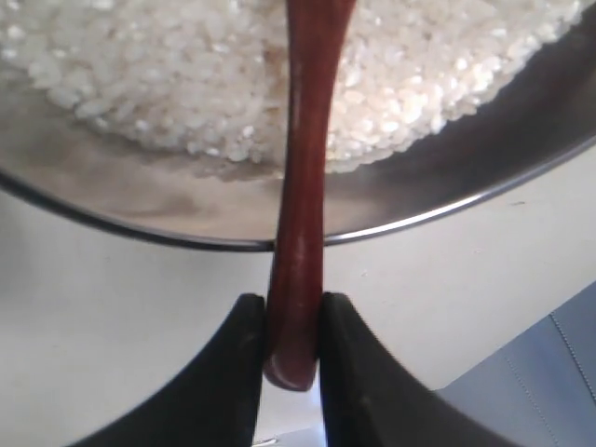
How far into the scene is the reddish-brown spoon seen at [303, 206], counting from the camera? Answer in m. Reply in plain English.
0.093 m or so.
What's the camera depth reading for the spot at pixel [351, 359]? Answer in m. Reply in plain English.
Maybe 0.084 m.
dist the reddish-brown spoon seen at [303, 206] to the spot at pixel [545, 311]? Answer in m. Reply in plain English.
It comes to 0.409 m.
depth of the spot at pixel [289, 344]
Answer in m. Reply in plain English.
Its depth is about 0.105 m.
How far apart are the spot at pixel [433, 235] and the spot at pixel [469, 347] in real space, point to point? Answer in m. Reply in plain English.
The distance is about 0.262 m.
